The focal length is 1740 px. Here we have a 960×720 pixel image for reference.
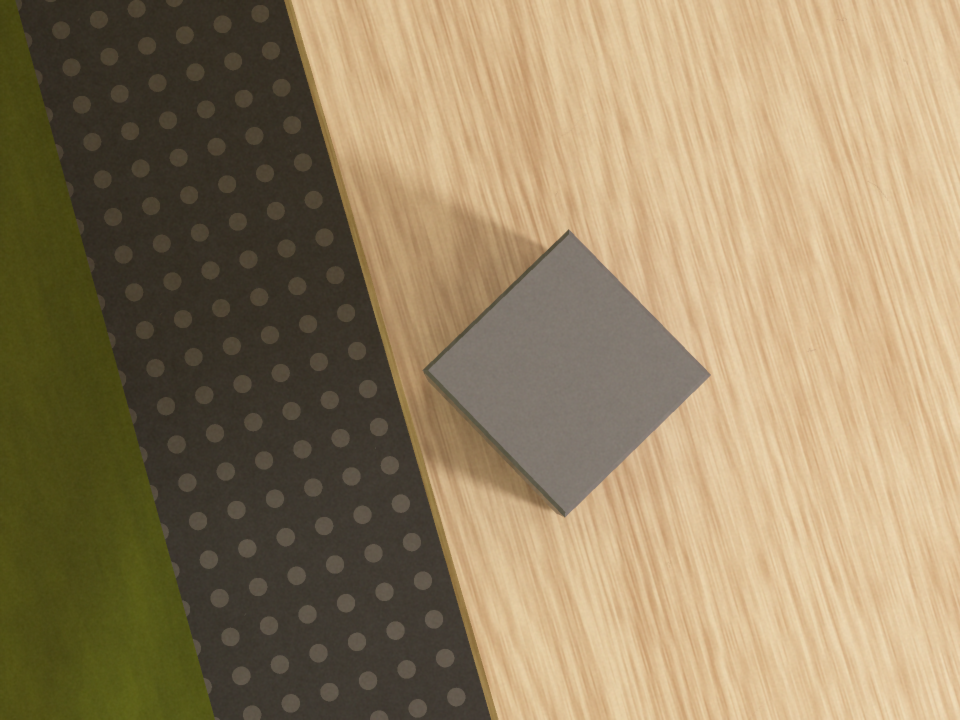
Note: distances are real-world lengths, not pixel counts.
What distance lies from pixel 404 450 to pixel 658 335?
0.776m

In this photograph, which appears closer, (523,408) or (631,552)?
(523,408)

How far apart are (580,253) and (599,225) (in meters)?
0.054

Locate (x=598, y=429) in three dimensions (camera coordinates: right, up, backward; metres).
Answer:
(0.029, -0.017, -0.433)

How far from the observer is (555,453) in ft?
1.419

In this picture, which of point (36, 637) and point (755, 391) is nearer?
point (755, 391)

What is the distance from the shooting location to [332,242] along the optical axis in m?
1.211

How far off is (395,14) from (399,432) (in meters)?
0.726

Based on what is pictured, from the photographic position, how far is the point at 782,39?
19.35 inches

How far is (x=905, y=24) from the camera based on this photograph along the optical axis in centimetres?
49.2

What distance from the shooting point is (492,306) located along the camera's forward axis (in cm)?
43.5

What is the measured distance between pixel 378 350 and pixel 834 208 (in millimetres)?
738

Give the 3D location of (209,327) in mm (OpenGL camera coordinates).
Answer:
(-187, 22, -1207)

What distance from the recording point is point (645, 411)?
1.422ft

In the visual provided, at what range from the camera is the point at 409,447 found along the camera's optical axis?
1202 millimetres

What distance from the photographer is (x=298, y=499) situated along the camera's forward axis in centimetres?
119.9

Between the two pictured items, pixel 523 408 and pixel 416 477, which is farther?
pixel 416 477
